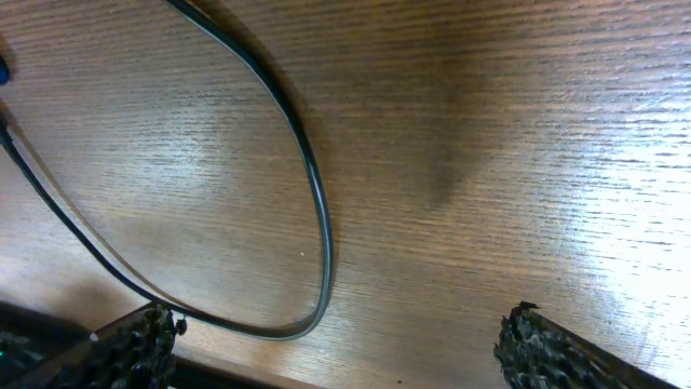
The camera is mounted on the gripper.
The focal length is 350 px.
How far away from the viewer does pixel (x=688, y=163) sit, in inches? In this image, the depth of pixel (x=688, y=163) is roughly 3.7 inches.
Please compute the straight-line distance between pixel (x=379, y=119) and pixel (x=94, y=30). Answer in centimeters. The real-world distance between pixel (x=379, y=119) and pixel (x=94, y=30) is approximately 12.2 centimeters.
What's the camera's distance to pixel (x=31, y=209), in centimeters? The depth of pixel (x=31, y=209) is 24.0 centimeters.
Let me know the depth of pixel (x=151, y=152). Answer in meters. From the viewpoint of this photo, pixel (x=151, y=152) is 0.166 meters away.
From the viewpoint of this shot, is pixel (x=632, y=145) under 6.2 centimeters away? No.
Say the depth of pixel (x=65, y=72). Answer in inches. In camera coordinates, pixel (x=65, y=72) has a depth of 6.2 inches.
